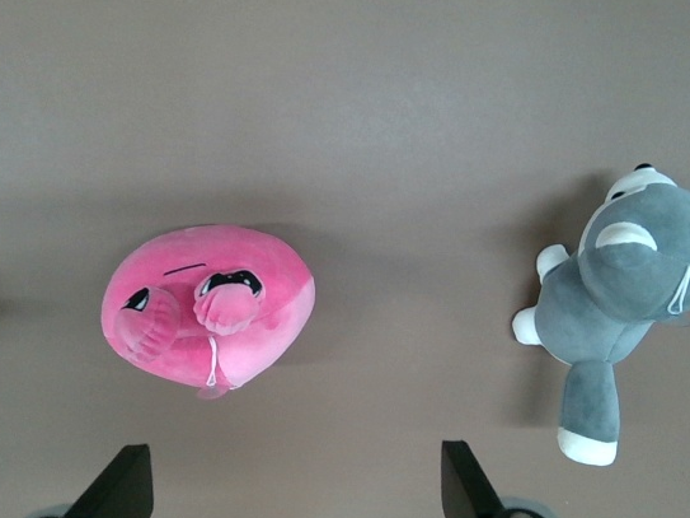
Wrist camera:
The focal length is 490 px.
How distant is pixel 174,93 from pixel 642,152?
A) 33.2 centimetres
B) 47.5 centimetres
B
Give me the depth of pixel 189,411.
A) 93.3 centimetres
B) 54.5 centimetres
B
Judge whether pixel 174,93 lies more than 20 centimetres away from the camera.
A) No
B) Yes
B
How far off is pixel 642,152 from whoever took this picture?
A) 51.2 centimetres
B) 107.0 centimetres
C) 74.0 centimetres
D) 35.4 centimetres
A
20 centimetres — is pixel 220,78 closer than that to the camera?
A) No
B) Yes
A
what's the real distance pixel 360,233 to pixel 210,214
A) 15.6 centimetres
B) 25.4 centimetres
A
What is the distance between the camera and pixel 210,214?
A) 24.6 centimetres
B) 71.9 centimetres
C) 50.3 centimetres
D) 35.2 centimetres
C
